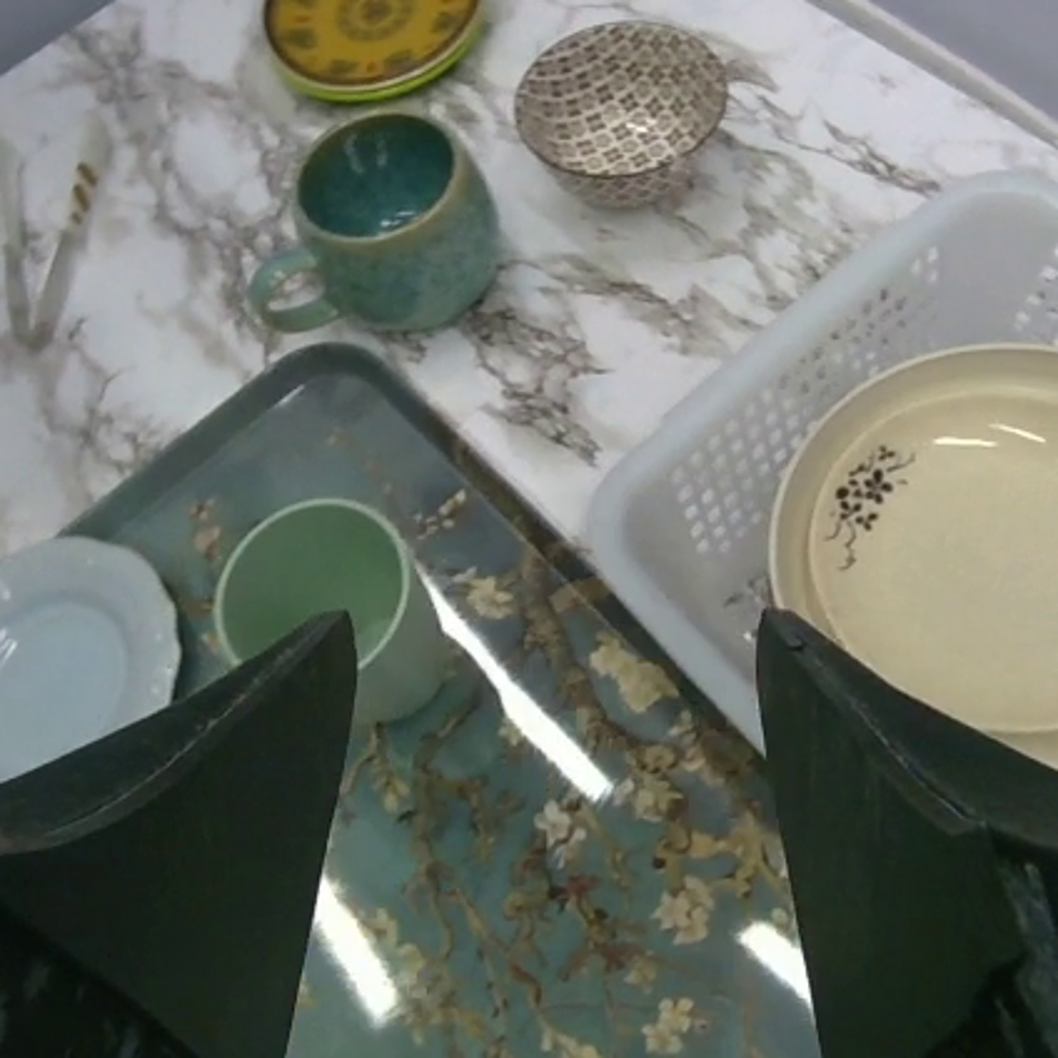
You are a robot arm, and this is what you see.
In the robot's view, is the speckled bowl at pixel (622, 101) wider than 20 cm? Write 1 for yes and 0 for no.
=> 0
Is the dark teal mug broader than 20 cm? Write 1 for yes and 0 for no.
=> 0
Is the pale green cup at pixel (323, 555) to the left or right of the speckled bowl at pixel (622, 101) in the image?
=> left
Does the lime-rimmed cream plate at pixel (1021, 530) appear to the left or to the right of the pale green cup in the frame?
=> right
To get to the dark teal mug, what vertical direction in the photo does the pale green cup need to move in?
=> up
Determine if the speckled bowl at pixel (622, 101) sits right or left of the dark teal mug in the picture.
=> right
In the image, should the speckled bowl at pixel (622, 101) move up or down to reach the lime-rimmed cream plate at pixel (1021, 530)?
=> down
